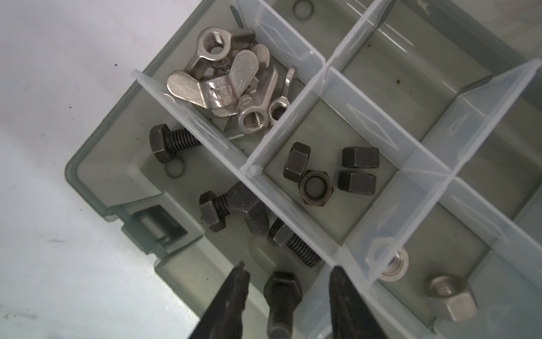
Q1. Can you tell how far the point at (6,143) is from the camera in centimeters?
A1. 19

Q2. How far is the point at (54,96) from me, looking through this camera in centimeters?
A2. 19

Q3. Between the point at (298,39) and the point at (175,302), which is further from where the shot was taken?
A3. point at (175,302)

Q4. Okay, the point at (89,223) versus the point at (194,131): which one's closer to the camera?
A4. point at (194,131)

